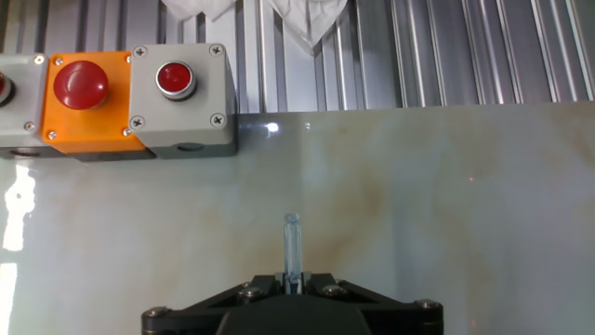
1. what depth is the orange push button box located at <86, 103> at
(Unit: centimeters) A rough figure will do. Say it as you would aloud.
Thirty-two centimetres
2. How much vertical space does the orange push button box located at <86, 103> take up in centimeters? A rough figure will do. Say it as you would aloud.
Nine centimetres
